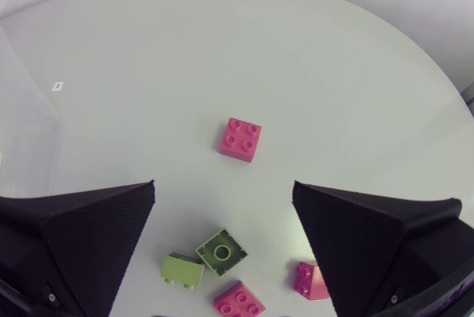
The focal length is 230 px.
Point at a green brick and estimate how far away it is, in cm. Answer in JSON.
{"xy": [221, 252], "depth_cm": 16.5}
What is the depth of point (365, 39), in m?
0.31
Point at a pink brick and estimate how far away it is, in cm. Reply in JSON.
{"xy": [238, 144], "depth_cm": 20.3}
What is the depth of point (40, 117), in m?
0.22
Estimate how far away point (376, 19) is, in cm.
34.0
